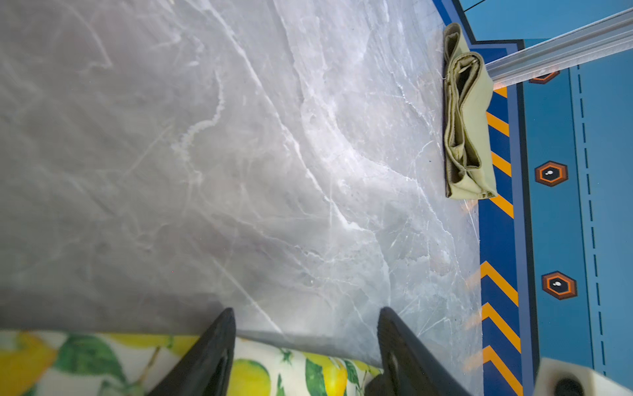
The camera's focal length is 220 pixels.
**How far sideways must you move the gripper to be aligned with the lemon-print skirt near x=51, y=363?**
7.4 cm left.

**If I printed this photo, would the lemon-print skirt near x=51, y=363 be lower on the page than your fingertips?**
Yes.

